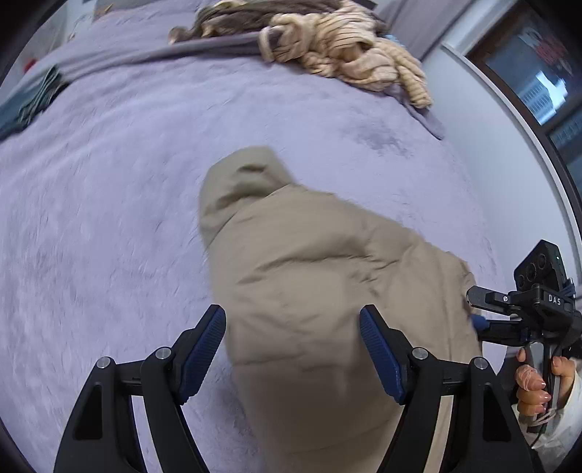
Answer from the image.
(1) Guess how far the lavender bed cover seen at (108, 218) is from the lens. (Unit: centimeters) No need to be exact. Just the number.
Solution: 21
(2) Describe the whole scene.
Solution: A crumpled beige-olive fabric item lies on a pale lavender-grey cloth, with black gripper fingers reaching in from the bottom edge. More bunched fabric, some of it cream-coloured, sits at the top. On the right, a hand holds a black handheld device near the fabric.
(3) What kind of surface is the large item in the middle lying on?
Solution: It is lying on a wide, pale lavender-grey cloth that looks like a bed cover.
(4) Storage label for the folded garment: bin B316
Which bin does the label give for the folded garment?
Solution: Bin B316
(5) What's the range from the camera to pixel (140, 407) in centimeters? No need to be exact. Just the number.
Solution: 14
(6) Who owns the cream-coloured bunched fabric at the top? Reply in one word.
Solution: Unknown
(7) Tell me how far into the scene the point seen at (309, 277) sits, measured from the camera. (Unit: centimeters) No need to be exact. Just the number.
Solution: 12
